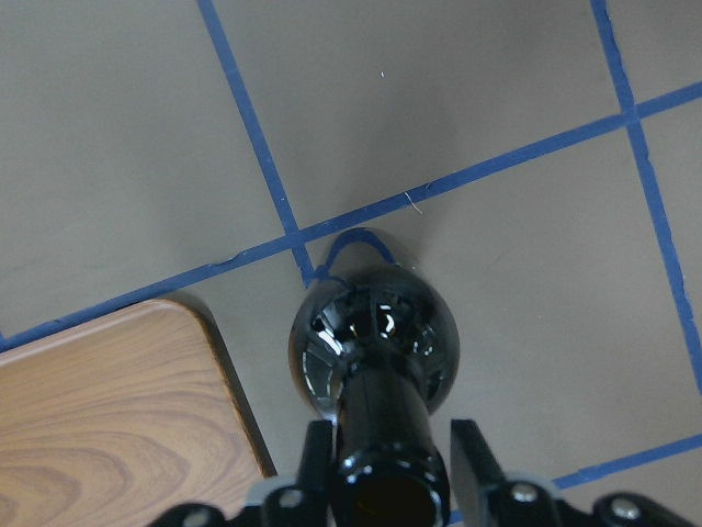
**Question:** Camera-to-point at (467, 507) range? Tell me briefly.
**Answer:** Close to 13.9 cm.

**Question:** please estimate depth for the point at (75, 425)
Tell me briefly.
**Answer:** About 38.8 cm from the camera.

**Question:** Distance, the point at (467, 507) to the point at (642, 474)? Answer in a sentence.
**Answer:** They're about 31.3 cm apart.

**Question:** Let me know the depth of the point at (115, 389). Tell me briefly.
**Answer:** Estimated at 38.2 cm.

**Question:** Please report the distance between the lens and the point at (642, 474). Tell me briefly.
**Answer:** Looks like 37.6 cm.

